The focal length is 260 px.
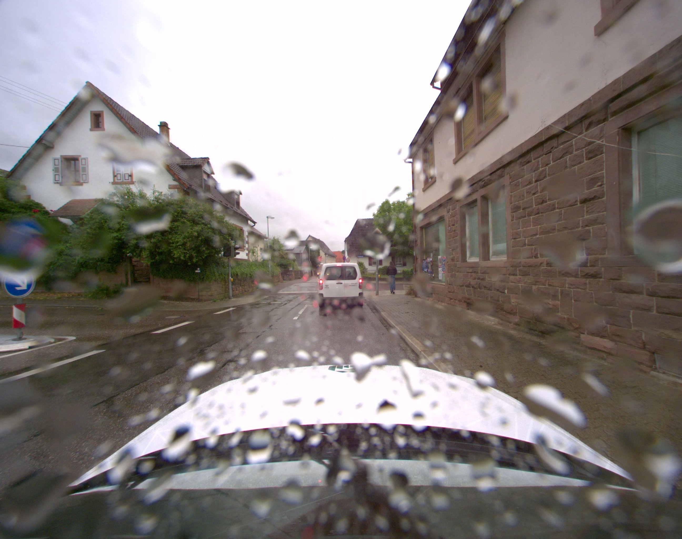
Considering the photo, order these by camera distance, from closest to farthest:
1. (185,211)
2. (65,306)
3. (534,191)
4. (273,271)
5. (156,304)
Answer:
(534,191) < (65,306) < (156,304) < (185,211) < (273,271)

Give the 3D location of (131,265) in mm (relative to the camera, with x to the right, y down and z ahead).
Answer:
(-10820, -139, 12890)

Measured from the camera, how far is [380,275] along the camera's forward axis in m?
29.1

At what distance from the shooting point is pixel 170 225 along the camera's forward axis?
11367 millimetres

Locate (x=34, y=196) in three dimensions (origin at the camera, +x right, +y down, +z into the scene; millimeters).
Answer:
(-17359, -3940, 14251)

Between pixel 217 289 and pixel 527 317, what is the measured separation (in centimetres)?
1346

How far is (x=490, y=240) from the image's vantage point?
6.47 metres

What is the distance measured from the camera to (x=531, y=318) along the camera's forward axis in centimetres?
485

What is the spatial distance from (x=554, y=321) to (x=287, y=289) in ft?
57.9

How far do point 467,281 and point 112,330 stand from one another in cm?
949

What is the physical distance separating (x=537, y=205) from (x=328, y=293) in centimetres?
694

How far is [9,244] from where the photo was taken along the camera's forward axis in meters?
11.7

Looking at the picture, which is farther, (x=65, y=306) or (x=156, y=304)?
(x=156, y=304)

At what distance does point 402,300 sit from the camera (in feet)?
35.1

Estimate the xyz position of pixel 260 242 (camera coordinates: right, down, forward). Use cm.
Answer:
(-1272, -375, 3790)

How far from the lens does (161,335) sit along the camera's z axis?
1263 centimetres

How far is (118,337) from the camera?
6.27m

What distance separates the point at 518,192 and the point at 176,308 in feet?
41.6

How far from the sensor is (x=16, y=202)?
42.8ft

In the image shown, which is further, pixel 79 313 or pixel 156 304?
pixel 156 304

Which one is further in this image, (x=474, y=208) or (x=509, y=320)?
(x=474, y=208)

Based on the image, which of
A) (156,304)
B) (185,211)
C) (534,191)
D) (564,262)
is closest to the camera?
(564,262)

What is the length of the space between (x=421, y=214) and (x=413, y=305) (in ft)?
13.0
